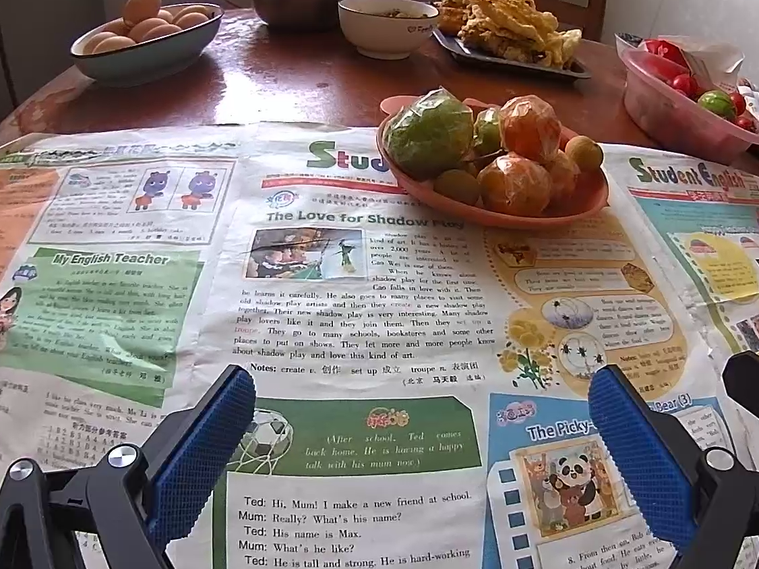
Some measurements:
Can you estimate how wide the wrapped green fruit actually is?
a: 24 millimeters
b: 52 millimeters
b: 52 millimeters
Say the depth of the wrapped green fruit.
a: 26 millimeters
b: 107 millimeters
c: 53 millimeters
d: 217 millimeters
d: 217 millimeters
